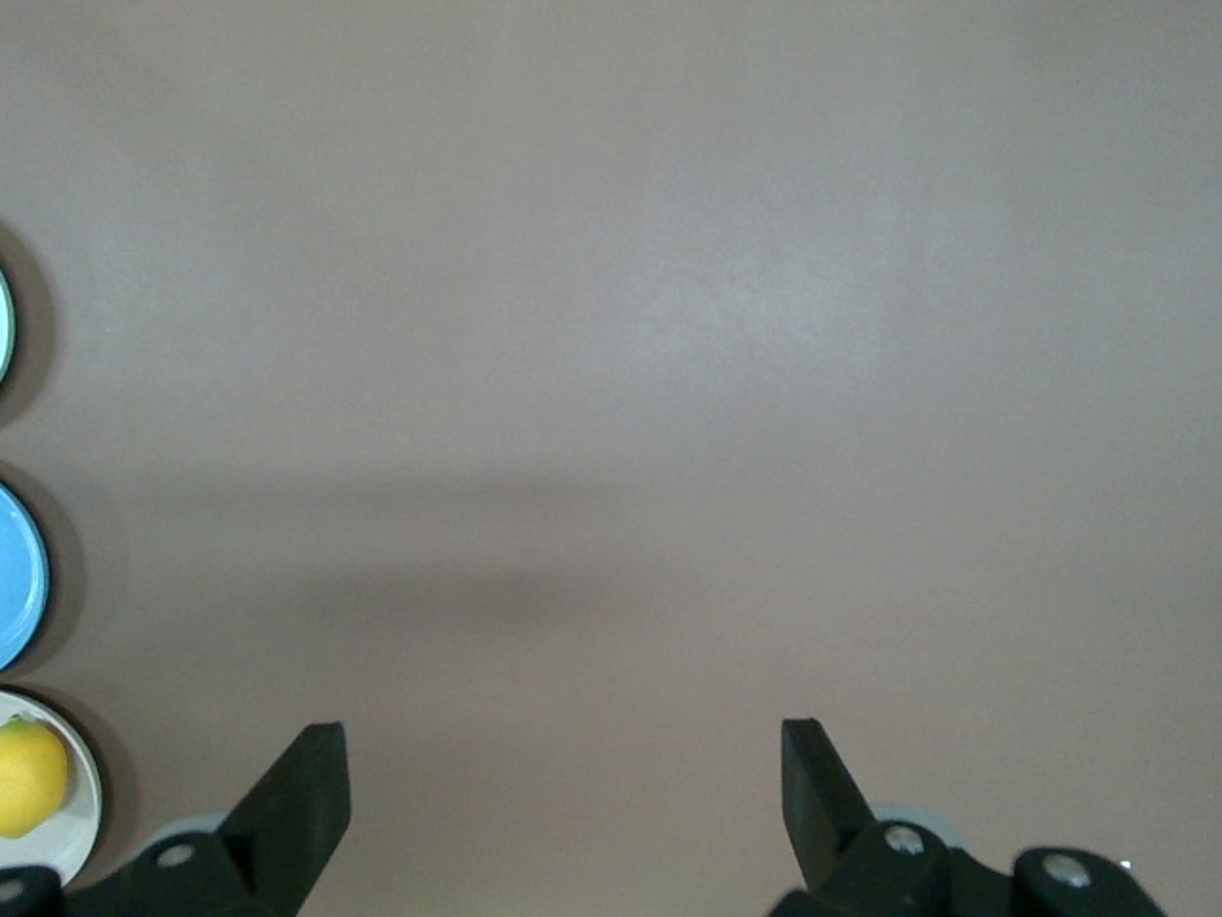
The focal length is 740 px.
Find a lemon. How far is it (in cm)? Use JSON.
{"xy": [29, 774], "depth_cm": 58.1}
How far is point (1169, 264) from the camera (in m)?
0.562
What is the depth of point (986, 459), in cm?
58.2
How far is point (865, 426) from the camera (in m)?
0.582
